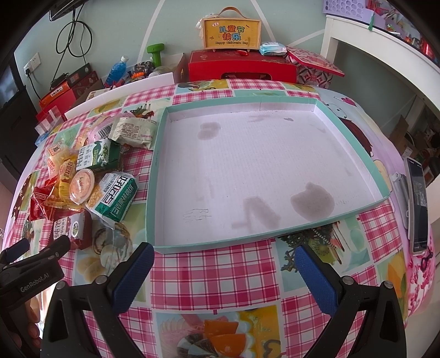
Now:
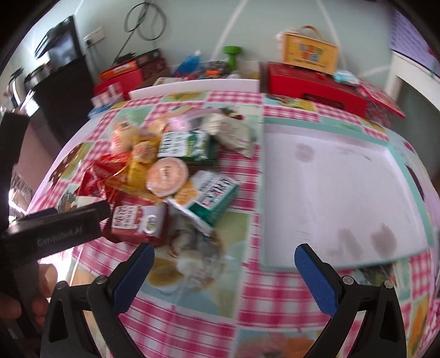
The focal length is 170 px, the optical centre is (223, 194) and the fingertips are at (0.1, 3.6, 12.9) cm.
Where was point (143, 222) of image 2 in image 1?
[71, 229]
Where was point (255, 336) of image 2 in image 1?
[170, 319]
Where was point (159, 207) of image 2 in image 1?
[79, 214]
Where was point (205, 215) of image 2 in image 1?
[108, 211]
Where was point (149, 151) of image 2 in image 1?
[70, 168]
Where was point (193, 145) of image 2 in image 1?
[97, 154]
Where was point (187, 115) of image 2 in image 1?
[99, 126]
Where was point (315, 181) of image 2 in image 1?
[217, 156]
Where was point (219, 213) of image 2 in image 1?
[118, 207]
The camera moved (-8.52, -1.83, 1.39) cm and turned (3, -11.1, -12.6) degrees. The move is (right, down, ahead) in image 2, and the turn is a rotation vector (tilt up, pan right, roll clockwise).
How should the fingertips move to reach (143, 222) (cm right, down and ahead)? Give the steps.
In image 1: (71, 229)
Lens distortion: too large to triangulate
Estimated depth ≈ 17.3 cm
Right of the camera ≈ -8.9 cm
Down from the camera ≈ 3.2 cm
Offset = (right, down, depth) − fingertips = (-8.9, 3.2, 17.3) − (0.1, 3.6, 12.9) = (-9.0, -0.4, 4.4) cm
Would closing now pinch that exact spot? no
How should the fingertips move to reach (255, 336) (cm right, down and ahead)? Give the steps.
In image 1: (170, 319)
Lens distortion: too large to triangulate
Estimated depth ≈ 12.1 cm
Right of the camera ≈ 3.2 cm
Down from the camera ≈ 14.0 cm
Offset = (right, down, depth) − fingertips = (3.2, 14.0, 12.1) − (0.1, 3.6, 12.9) = (3.1, 10.4, -0.8) cm
Would closing now pinch that exact spot? no
